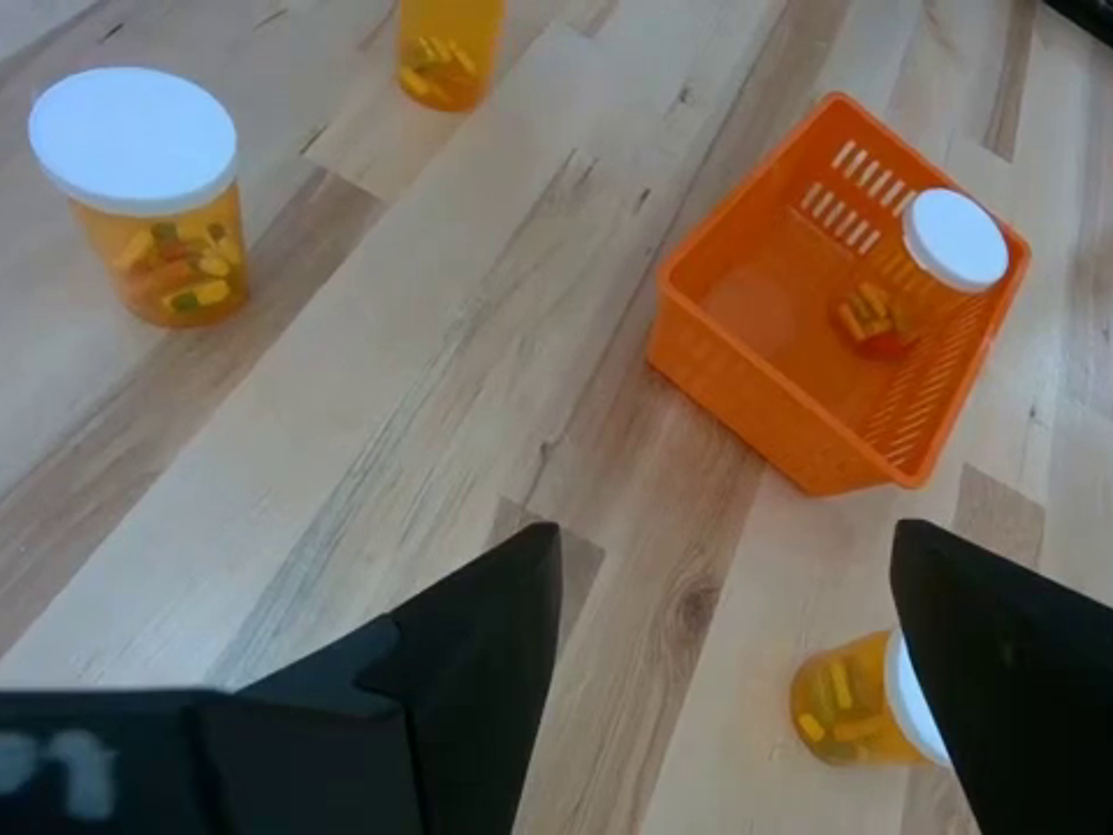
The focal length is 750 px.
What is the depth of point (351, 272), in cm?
27.0
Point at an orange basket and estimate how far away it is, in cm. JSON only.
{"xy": [757, 263], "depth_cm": 34.2}
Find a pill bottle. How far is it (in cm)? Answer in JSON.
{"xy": [133, 135], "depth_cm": 19.0}
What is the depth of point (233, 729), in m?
0.040
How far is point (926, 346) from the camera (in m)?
0.322
